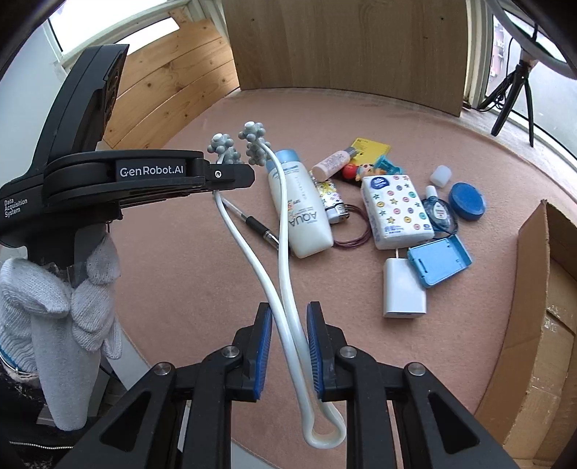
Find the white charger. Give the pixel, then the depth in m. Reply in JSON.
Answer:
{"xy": [404, 293], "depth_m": 0.158}

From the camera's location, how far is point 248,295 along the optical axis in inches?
8.15

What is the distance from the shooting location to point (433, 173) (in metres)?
0.236

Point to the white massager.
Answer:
(284, 253)

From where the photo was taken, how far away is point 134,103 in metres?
0.354

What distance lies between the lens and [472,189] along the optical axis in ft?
0.644

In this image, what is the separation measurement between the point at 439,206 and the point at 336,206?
0.361ft

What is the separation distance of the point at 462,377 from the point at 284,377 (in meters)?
0.157

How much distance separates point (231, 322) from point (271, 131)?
29.8 cm

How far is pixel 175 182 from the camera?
0.101 metres

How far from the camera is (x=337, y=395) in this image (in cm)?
6.1

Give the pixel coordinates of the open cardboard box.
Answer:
(542, 290)

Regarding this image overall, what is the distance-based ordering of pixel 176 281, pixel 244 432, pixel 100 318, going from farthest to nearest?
pixel 176 281 → pixel 244 432 → pixel 100 318

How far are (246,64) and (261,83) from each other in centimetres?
6.8

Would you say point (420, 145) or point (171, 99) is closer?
point (420, 145)

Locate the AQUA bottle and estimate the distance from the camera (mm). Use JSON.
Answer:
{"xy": [302, 213], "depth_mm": 215}

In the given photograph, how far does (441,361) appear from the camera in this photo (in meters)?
0.133

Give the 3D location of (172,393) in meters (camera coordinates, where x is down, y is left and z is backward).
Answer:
(0.051, 0.038, -0.052)

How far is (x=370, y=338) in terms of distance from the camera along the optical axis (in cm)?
16.1

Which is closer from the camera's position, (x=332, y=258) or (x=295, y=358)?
(x=295, y=358)

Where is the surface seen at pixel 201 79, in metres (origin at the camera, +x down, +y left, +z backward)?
(-0.409, 0.223, -0.454)

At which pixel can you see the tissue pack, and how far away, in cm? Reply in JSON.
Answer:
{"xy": [395, 213], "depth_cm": 18.5}
